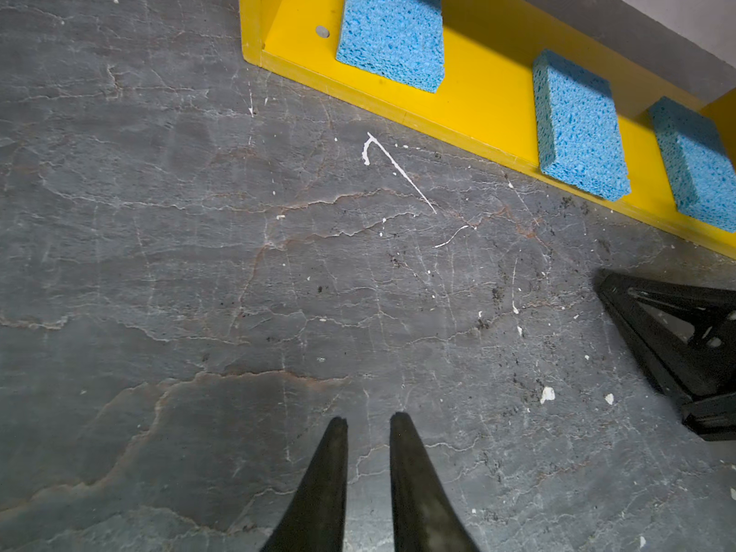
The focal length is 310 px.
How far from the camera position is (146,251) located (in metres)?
0.149

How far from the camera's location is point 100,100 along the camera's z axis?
0.162 m

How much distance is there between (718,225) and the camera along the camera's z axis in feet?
0.946

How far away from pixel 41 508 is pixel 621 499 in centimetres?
28.2

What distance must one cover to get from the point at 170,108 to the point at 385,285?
0.505 ft

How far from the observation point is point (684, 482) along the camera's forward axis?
8.14 inches

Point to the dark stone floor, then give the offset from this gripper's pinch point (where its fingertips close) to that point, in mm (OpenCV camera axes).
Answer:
[169, 286], offset (-94, -42, 51)

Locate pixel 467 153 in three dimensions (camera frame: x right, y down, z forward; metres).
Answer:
(0.076, -0.088, 0.233)

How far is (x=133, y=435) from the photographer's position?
12.9 cm

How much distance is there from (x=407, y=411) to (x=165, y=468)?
4.29 inches

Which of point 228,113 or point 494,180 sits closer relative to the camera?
point 228,113

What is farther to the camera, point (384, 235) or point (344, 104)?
point (344, 104)

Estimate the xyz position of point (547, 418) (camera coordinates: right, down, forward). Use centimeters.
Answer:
(10.8, 8.0, 18.9)

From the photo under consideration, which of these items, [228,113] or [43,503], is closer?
[43,503]

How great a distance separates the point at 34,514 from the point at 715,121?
63.6 cm

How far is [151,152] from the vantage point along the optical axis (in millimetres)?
162

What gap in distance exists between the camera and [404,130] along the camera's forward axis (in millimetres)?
221

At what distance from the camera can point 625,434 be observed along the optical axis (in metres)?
0.203
